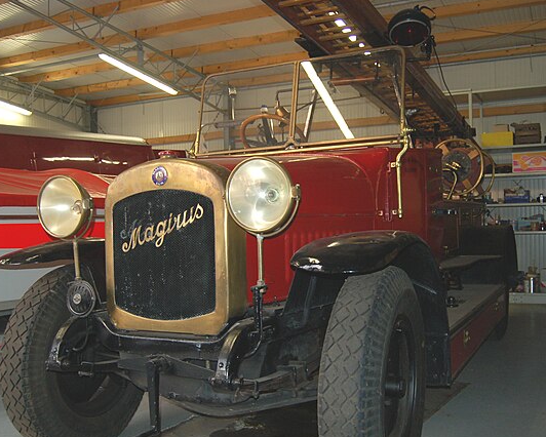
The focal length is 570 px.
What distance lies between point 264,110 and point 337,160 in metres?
0.79

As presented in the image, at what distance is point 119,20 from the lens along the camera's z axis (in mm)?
10841

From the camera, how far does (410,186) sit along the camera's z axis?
135 inches

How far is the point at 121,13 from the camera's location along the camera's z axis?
10.4 m

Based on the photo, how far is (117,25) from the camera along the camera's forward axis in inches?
438

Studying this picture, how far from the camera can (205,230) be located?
2.27 m

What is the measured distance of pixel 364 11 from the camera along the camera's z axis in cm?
400

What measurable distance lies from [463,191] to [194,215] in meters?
4.16

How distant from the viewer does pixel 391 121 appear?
342 cm

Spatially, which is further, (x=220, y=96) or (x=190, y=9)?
(x=190, y=9)

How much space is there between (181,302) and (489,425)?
190 centimetres

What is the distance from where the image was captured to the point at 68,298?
2.52 metres

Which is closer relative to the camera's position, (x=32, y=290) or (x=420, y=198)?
(x=32, y=290)

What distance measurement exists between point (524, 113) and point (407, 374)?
10066 millimetres

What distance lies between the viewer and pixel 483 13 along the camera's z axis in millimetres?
9884

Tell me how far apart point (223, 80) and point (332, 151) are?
1074 mm

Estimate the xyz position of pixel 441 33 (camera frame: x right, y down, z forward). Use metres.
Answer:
(3.07, -3.37, 10.50)

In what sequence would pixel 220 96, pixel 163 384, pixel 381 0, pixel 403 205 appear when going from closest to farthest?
pixel 163 384 → pixel 403 205 → pixel 220 96 → pixel 381 0

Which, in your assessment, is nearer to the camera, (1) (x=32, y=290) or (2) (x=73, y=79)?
(1) (x=32, y=290)

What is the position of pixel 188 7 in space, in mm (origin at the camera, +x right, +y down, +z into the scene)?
(-1468, -3657, 10059)

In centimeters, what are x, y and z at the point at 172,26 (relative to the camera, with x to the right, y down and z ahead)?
(-185, -355, 1069)

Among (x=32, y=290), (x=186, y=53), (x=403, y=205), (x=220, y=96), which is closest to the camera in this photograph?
(x=32, y=290)

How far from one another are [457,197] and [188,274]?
12.9 feet
